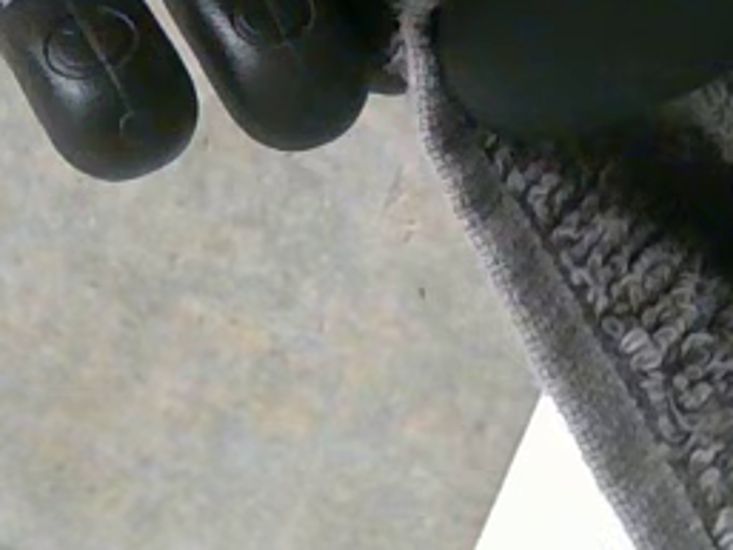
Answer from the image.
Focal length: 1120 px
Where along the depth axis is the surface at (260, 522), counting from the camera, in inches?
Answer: 28.5 in
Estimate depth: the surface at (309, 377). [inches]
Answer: 28.0 in
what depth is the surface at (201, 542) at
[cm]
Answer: 72.2 cm
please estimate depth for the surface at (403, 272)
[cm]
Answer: 70.7 cm
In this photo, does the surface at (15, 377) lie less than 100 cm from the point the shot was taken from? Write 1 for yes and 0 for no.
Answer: 1
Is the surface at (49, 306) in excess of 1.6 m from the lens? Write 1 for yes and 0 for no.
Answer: 0
